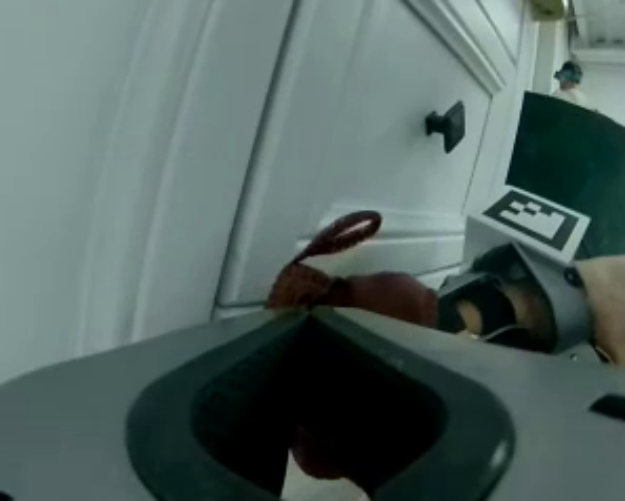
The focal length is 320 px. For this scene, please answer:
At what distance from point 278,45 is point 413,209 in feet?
0.51

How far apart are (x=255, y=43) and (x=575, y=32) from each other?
14.369 ft

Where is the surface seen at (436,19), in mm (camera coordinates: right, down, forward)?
(80, -137, 154)

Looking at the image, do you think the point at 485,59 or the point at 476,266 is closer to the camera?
the point at 476,266

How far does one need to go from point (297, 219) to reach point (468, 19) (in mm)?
193

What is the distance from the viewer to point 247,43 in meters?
0.09

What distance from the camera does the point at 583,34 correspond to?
7.758ft

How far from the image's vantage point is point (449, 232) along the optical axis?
0.27 m

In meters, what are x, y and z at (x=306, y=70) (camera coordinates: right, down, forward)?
(-0.002, -0.069, 0.109)

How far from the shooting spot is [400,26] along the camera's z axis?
141mm

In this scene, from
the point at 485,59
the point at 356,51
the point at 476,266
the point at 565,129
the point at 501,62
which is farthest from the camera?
the point at 565,129

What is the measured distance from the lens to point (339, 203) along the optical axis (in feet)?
0.53

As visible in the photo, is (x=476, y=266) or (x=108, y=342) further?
(x=476, y=266)

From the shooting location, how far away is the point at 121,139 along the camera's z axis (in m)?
0.08

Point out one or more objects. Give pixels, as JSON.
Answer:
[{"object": "cloth", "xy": [348, 291]}]

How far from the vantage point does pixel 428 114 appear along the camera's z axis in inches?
7.67

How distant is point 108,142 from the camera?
0.08 metres

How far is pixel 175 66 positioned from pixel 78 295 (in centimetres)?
8.1
